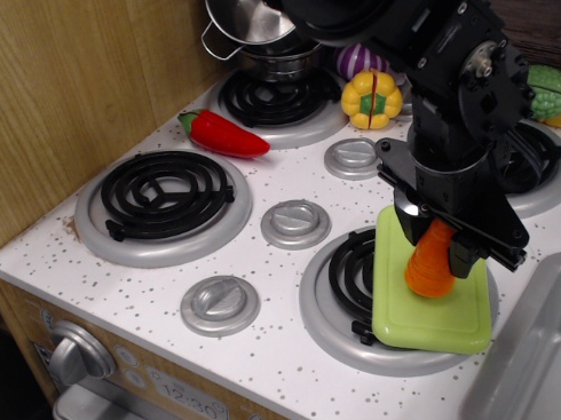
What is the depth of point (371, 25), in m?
0.21
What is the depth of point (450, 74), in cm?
26.5
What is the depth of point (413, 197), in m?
0.39
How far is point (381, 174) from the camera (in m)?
0.41
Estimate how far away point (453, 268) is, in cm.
40.7
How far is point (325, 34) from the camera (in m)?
0.22
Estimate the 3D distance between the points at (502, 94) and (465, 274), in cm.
13.4
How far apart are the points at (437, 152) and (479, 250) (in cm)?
7.2
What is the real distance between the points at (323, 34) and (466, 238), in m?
0.18
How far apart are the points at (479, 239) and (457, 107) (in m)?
0.10
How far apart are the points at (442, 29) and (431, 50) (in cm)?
0.8
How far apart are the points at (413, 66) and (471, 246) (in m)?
0.14
